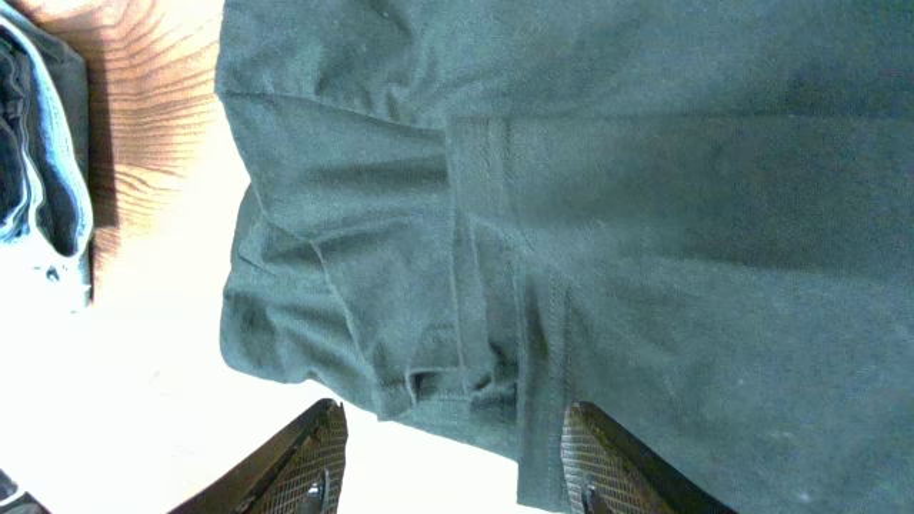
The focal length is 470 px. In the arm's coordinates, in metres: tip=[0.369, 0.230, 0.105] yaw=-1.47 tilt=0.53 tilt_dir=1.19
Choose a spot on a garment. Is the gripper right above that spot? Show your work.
Garment: pixel (46, 207)
Spot straight below the gripper: (573, 299)
Error right in the picture ≈ -0.385 m
Error up in the picture ≈ 0.020 m
Picture right, in the arm's axes = (cos(yaw), sin(yaw)) = (cos(-1.47), sin(-1.47)) = (0.101, -0.995)
Picture up, in the arm's axes = (-sin(yaw), cos(yaw)) = (0.995, 0.101)
Move = error right × picture right + error up × picture up = -0.385 × (0.101, -0.995) + 0.020 × (0.995, 0.101) = (-0.019, 0.385) m
Target = tip + move = (0.369, 0.230) + (-0.019, 0.385) = (0.350, 0.615) m
Distance to move = √((-0.019)² + 0.385²) = 0.385 m
Lined up (within 0.02 m)? 0.385 ≥ 0.02, so no
